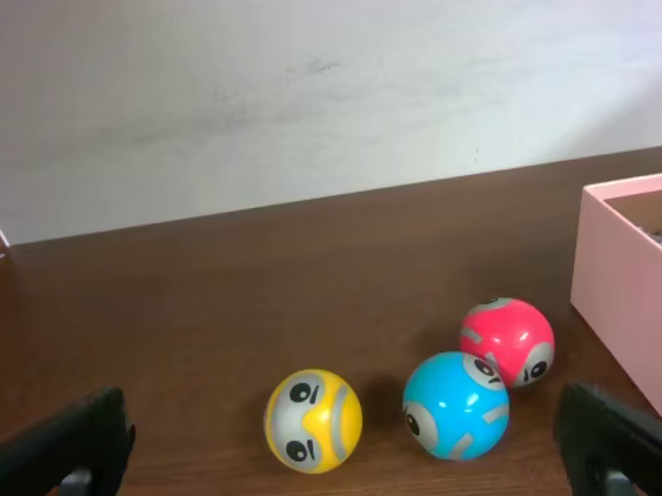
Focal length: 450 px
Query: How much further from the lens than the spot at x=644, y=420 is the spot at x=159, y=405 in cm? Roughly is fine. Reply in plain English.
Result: Roughly 27 centimeters farther from the camera.
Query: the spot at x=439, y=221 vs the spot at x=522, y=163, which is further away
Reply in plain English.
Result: Looks like the spot at x=522, y=163.
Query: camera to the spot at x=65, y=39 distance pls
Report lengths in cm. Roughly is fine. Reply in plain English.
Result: Depth: 55 centimeters.
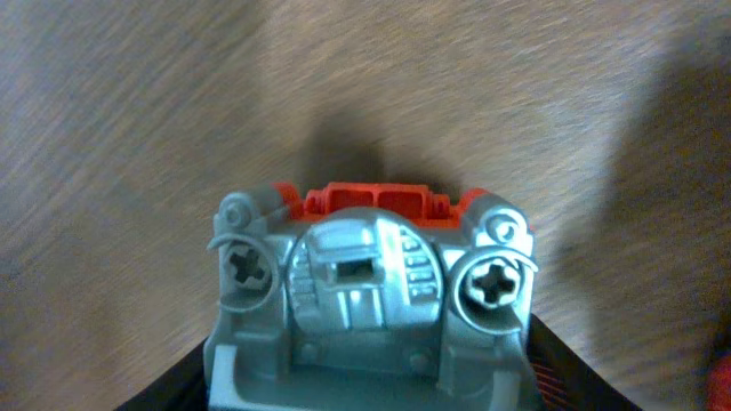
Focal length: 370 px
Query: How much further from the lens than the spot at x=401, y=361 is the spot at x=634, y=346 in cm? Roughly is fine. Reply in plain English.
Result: Roughly 3 centimeters farther from the camera.
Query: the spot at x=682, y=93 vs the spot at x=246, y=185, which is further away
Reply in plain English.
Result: Looks like the spot at x=246, y=185.
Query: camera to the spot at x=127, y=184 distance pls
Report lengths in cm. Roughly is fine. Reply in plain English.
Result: Depth: 14 centimeters.
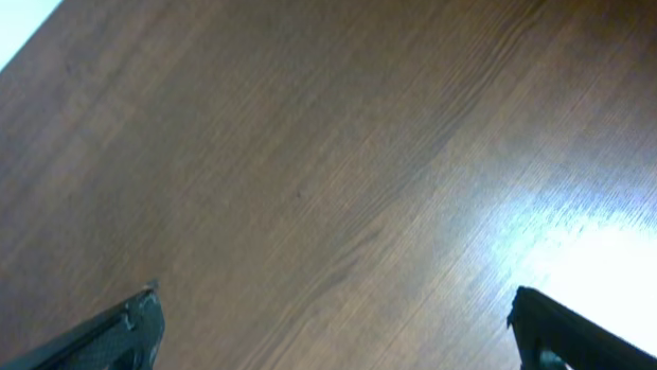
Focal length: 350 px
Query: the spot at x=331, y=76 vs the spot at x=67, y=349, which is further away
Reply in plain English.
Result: Looks like the spot at x=331, y=76.
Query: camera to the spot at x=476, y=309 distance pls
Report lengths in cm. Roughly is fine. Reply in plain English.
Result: Depth: 32 centimeters.
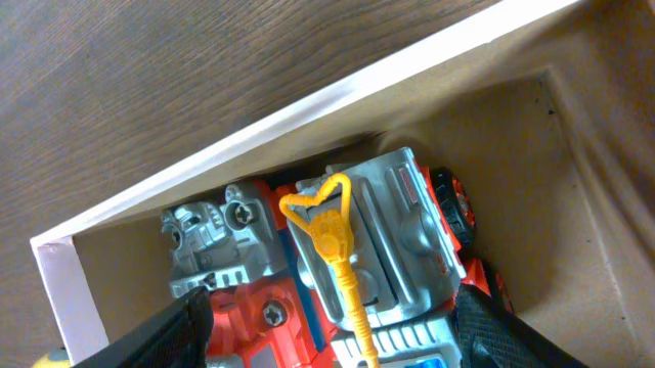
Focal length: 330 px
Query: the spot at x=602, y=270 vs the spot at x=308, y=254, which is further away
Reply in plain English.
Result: Looks like the spot at x=602, y=270.
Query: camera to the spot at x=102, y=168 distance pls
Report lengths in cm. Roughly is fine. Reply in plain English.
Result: Depth: 27 centimeters.
